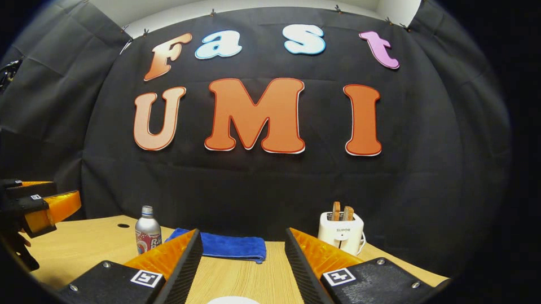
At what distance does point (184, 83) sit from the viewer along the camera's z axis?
685 mm

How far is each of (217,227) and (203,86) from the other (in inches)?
26.09

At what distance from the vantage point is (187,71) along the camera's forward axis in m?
0.699

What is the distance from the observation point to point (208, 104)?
66.3 centimetres

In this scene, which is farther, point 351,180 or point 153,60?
point 153,60

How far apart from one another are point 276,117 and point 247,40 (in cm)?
50.3

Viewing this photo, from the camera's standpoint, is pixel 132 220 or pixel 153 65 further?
pixel 153 65

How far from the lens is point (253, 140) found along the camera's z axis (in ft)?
2.123

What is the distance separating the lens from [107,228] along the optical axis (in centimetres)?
42.9

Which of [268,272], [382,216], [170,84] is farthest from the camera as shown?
[170,84]

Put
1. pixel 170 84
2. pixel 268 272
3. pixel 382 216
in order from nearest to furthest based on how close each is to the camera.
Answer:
pixel 268 272, pixel 382 216, pixel 170 84

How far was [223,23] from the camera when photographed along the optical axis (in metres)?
0.777

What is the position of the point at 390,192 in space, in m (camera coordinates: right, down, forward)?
(0.490, 0.176, 0.593)

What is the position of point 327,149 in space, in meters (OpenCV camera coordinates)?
(0.208, -0.012, 0.633)

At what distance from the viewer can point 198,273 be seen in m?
0.350

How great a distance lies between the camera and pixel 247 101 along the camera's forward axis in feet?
2.164

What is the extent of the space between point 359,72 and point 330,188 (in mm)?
568

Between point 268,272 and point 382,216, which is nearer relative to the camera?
point 268,272

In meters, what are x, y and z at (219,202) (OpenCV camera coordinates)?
(-0.191, 0.219, 0.641)

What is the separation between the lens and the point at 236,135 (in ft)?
2.165

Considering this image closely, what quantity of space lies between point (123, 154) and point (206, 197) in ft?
1.593

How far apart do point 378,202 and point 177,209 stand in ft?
2.672

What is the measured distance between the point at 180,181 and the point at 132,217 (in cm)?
37.5
